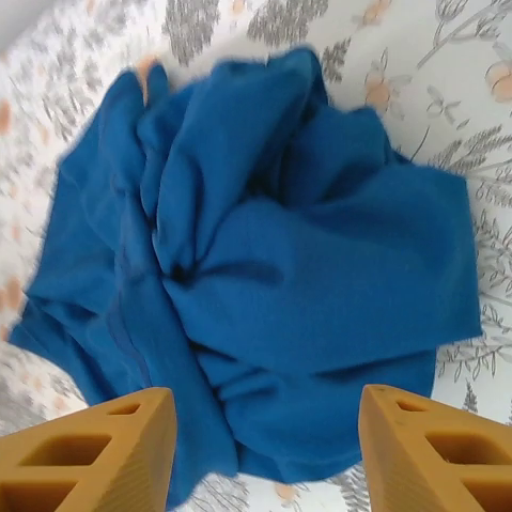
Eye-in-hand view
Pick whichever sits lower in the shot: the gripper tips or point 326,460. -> Point 326,460 is lower in the shot.
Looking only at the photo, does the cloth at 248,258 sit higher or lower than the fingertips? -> The cloth at 248,258 is higher in the photo.
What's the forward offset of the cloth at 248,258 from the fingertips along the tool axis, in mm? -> Still 72 mm.
